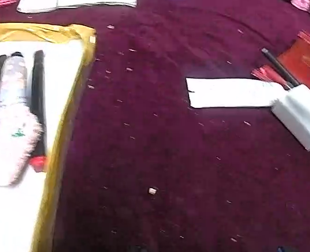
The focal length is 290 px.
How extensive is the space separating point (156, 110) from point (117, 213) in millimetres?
106

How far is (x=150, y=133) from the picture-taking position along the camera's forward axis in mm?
242

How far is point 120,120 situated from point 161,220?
0.316 feet

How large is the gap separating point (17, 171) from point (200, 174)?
5.37 inches

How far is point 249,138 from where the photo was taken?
252 mm

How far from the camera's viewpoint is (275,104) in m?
0.27

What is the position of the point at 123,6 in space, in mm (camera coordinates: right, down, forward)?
(-52, -178, 403)

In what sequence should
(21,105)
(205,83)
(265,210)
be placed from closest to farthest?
(265,210)
(21,105)
(205,83)

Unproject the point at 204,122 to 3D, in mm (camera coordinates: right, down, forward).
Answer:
(45, -3, 258)

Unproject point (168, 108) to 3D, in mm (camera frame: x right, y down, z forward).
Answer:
(12, -16, 265)

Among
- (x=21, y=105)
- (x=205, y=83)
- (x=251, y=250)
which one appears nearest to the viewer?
(x=251, y=250)

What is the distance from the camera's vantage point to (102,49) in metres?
0.32

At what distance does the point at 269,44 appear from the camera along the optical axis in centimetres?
38.9

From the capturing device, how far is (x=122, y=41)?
334 millimetres

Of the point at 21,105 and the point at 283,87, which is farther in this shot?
the point at 283,87

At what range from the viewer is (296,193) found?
21.6 centimetres

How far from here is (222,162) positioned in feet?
0.76

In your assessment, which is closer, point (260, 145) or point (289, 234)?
point (289, 234)

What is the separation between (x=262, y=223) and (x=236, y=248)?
0.102ft

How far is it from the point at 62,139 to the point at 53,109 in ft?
0.20

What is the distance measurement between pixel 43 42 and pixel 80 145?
5.11 inches

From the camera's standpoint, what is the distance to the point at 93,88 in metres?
0.27

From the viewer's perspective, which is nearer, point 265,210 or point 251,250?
point 251,250
